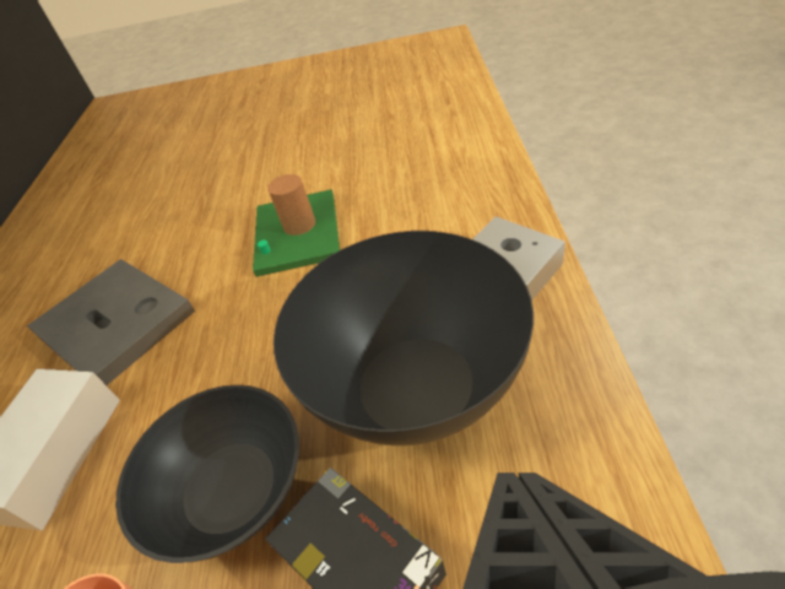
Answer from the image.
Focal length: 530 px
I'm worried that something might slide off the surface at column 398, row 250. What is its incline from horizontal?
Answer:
75°.
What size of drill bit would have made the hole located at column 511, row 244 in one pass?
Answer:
0.7 inches.
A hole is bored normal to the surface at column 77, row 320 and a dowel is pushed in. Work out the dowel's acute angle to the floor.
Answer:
90°.
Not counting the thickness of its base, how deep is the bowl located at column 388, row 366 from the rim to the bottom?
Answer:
3.2 inches.
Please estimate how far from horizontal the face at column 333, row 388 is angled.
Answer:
54°.
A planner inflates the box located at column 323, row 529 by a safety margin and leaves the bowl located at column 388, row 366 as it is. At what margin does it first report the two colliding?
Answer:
1.0 inches.
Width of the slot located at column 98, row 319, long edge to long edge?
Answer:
0.5 inches.
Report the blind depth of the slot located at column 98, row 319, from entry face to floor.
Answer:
0.6 inches.
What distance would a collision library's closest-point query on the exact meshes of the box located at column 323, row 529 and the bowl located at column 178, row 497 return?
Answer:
0.2 inches.
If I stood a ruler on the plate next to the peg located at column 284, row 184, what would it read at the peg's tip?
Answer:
2.0 inches.
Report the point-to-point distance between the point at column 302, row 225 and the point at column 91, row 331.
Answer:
8.6 inches.
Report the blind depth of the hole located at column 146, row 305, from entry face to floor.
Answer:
0.2 inches.
